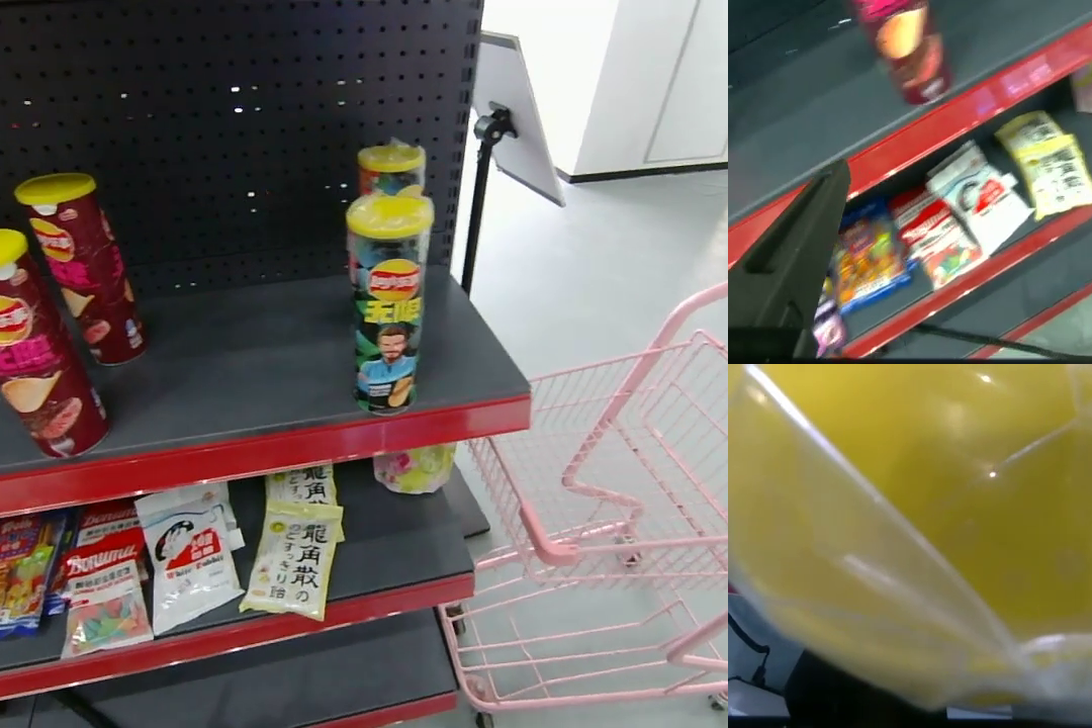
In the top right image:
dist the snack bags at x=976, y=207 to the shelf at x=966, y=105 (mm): 385
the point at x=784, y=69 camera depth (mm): 585
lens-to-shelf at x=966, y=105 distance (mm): 368
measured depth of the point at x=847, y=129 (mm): 406
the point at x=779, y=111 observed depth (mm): 502
